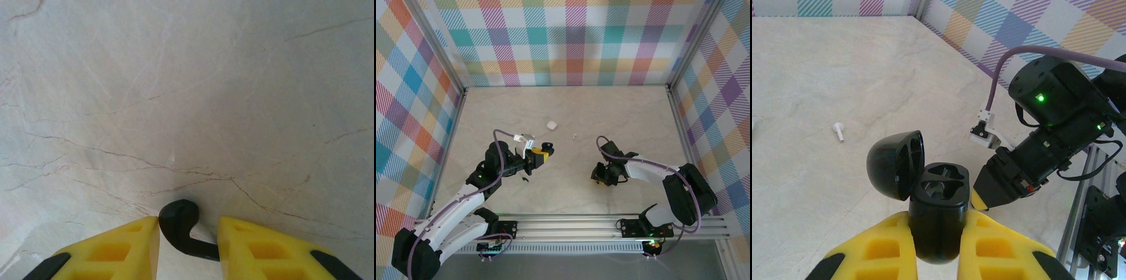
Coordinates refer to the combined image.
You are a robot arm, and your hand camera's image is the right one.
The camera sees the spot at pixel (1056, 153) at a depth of 28.1 centimeters.
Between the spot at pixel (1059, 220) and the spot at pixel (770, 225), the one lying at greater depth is the spot at pixel (1059, 220).
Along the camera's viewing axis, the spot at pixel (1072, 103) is 24.7 centimeters out.
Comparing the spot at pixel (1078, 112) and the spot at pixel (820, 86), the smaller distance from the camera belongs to the spot at pixel (1078, 112).
